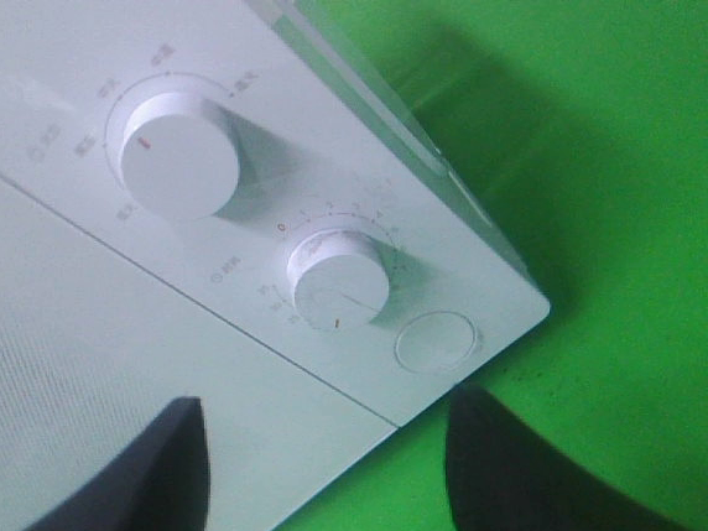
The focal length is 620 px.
<question>between the round button at pixel <437, 341> and the green cloth at pixel <566, 108> which is further from camera
Answer in a sentence.</question>
<answer>Between the round button at pixel <437, 341> and the green cloth at pixel <566, 108>, the one lying at greater depth is the green cloth.</answer>
<question>Looking at the round button at pixel <437, 341>, how wide is it? No need to be exact. Answer in a sentence.</question>
<answer>From the image, the width of the round button at pixel <437, 341> is estimated at 35 millimeters.</answer>
<question>Next, the distance between the green cloth at pixel <566, 108> and the round button at pixel <437, 341>. No need to be exact. Answer in a sentence.</question>
<answer>As the crow flies, the green cloth at pixel <566, 108> to the round button at pixel <437, 341> is 186 millimeters.</answer>
